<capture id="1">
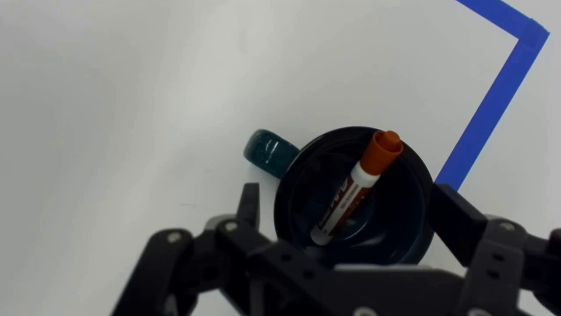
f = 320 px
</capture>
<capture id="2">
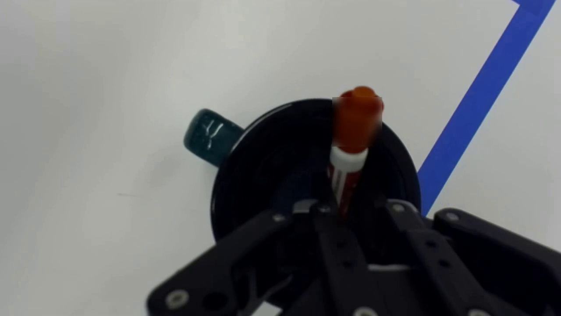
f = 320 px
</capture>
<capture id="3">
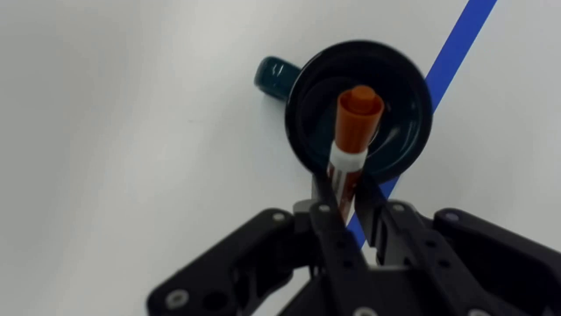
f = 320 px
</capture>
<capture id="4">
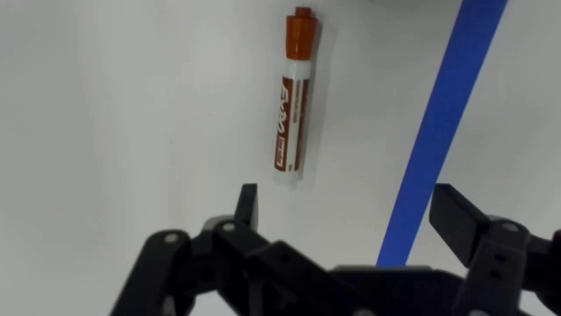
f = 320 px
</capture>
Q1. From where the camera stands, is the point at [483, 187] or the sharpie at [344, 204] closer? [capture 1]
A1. It's the sharpie at [344, 204].

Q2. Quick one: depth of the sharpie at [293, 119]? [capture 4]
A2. That's 21.1 centimetres.

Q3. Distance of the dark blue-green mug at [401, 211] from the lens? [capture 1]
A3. Roughly 22.2 centimetres from the viewpoint.

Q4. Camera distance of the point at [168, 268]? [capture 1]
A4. I'd say 9.3 centimetres.

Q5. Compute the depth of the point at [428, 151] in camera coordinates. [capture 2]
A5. About 25.6 centimetres.

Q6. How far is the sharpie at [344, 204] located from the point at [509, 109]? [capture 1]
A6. Estimated: 21.3 centimetres.

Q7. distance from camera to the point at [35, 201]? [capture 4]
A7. Approximately 27.3 centimetres.

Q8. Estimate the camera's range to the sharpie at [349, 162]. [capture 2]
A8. Somewhere near 14.2 centimetres.

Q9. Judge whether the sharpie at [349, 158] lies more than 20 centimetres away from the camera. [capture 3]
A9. nope

